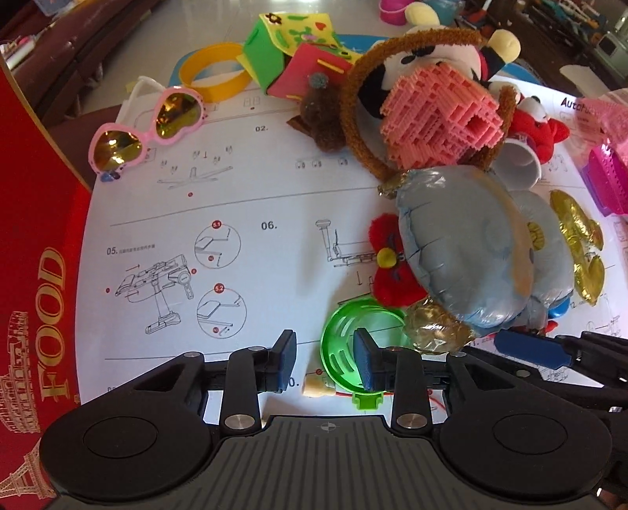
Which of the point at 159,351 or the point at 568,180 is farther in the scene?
the point at 568,180

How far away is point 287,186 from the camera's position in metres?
0.223

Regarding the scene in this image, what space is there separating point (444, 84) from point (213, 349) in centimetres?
23.4

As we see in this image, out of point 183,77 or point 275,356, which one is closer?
point 275,356

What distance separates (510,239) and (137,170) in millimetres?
292

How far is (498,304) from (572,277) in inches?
4.06

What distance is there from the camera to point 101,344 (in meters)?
0.169

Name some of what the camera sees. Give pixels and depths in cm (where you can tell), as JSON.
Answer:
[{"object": "red box", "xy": [35, 274]}, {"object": "green basket", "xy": [345, 345], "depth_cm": 18.0}]

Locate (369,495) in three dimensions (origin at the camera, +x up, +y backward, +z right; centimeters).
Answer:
(-3.9, -3.9, 0.7)

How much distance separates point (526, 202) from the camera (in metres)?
0.175

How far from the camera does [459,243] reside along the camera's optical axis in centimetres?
13.0

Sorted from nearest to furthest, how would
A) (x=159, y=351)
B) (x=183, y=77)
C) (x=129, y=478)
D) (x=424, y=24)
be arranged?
(x=129, y=478) < (x=159, y=351) < (x=424, y=24) < (x=183, y=77)

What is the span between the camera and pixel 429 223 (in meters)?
0.139

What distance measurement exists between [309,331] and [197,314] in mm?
78

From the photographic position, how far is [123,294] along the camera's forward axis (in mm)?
184

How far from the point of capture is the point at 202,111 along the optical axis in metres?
0.230

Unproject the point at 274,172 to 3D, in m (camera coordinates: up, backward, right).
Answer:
(0.076, -0.226, -0.042)

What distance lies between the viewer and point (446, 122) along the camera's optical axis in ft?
0.527
